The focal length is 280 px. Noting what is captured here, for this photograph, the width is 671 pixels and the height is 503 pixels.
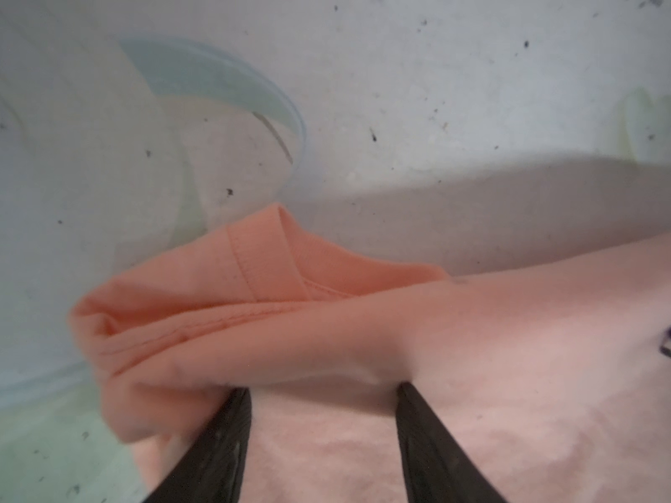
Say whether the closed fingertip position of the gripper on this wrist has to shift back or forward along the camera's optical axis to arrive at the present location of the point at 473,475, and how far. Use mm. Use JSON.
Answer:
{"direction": "back", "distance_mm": 32}

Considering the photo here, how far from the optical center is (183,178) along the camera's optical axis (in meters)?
0.087

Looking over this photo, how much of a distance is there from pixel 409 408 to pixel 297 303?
4.5 centimetres

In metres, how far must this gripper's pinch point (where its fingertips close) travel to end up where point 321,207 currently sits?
0.063

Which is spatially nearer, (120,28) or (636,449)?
(120,28)

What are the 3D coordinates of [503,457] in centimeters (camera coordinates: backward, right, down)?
(-13.0, 7.4, 8.5)

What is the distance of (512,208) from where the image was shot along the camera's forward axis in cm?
12.2

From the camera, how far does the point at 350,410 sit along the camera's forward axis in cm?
10.5

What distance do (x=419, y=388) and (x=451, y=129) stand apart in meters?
0.092

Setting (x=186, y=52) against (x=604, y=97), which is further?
(x=604, y=97)

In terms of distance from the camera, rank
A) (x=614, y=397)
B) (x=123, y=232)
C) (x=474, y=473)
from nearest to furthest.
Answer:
(x=474, y=473) < (x=123, y=232) < (x=614, y=397)

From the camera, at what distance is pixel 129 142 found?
81 millimetres

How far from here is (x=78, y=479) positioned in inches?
3.64

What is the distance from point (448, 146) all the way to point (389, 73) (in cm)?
3.4

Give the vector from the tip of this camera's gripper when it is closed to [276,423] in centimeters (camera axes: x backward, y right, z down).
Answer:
(-0.6, -1.7, 0.9)

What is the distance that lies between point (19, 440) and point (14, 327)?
34mm

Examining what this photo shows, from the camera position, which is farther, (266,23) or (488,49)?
(488,49)

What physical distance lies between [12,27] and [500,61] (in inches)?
6.12

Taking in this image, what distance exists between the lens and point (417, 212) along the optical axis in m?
0.110

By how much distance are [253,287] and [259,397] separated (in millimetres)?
37

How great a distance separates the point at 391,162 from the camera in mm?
104

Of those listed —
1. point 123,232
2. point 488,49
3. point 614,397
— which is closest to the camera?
point 123,232

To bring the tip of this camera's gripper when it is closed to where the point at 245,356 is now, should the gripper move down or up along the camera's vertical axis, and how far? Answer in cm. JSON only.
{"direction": "up", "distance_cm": 2.0}

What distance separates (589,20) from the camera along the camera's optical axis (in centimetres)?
11.8

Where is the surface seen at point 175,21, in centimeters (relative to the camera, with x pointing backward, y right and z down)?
(-8.0, -4.7, -6.3)

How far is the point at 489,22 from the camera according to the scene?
4.18 inches

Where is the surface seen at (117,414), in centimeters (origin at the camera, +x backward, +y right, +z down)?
(-8.2, -6.4, 4.5)
